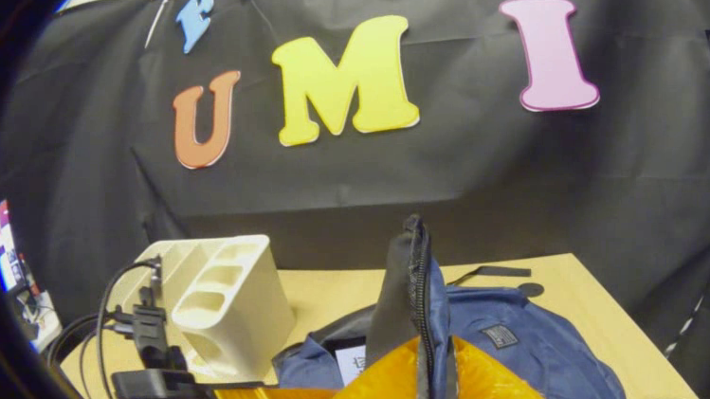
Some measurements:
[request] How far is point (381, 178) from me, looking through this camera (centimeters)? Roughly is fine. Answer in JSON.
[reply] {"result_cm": 68}
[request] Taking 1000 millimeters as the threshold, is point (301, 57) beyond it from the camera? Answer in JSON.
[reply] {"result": false}
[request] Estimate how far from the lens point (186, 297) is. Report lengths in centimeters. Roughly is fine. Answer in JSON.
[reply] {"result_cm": 41}
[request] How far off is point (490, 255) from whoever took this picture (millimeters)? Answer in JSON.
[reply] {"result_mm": 652}
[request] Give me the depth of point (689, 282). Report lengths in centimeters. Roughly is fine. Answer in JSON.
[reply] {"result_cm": 39}
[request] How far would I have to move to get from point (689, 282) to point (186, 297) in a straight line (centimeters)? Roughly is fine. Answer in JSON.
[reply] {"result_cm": 107}
